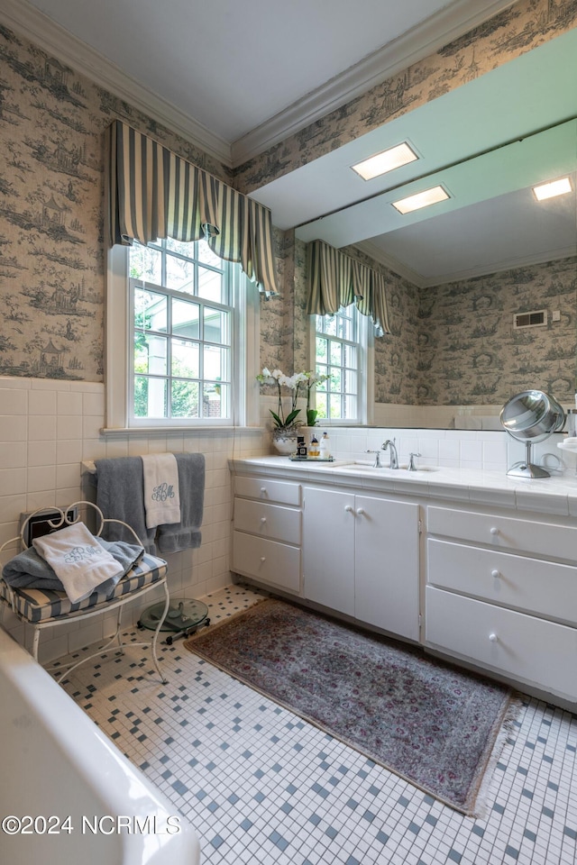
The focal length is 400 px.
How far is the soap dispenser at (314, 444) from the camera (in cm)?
268.6
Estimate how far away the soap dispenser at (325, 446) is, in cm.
270.9
